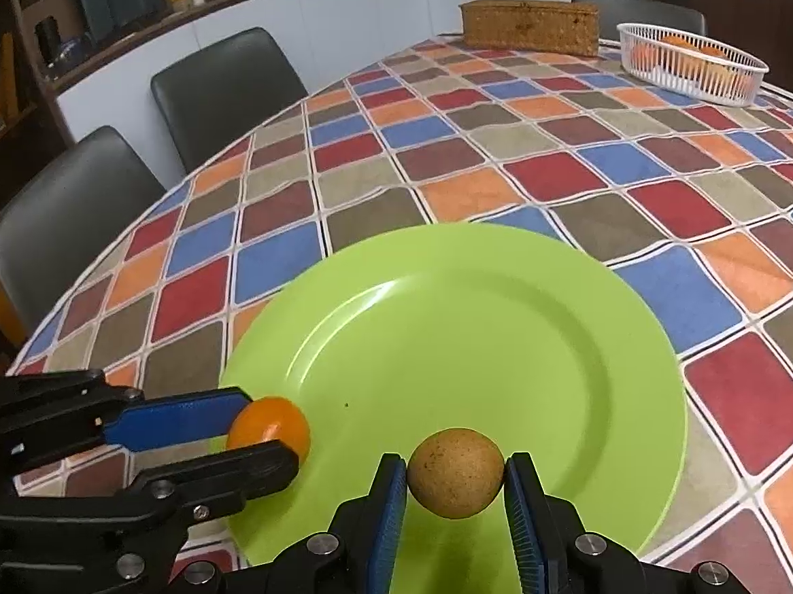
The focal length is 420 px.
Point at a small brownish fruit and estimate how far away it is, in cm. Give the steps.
Position in the image: (454, 471)
Endpoints: (417, 447), (494, 498)
Span in the image = √((494 − 417)² + (498 − 447)²) = 92 px
Physical span ≈ 2.6 cm
Depth = focal length × physical span ÷ span in the image = 420 × 2.6 ÷ 92 = 11.9 cm
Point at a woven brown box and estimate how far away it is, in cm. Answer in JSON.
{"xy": [552, 26], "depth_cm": 56.2}
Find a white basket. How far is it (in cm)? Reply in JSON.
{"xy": [722, 75], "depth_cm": 42.4}
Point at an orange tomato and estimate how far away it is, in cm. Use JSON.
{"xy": [269, 418], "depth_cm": 13.7}
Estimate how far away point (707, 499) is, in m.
0.152
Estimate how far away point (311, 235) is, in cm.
29.2
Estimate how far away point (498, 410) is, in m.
0.185
